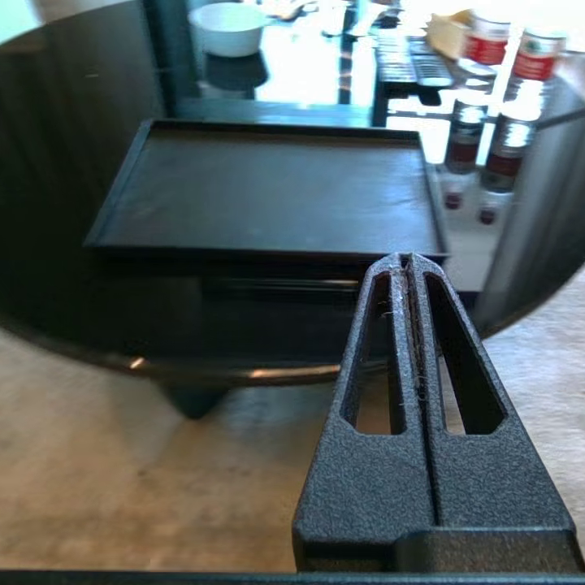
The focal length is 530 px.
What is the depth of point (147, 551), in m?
0.766
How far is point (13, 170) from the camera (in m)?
0.616
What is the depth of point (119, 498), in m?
0.806
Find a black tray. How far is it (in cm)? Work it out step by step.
Location: (244, 200)
Edges: (107, 195), (437, 205)
Size in the image = √((437 − 107)² + (205 − 195)²) = 330 px
Physical size ≈ 36.7 cm
Distance from the camera = focal length × physical size / size in the image = 530 × 36.7 / 330 = 58.9 cm
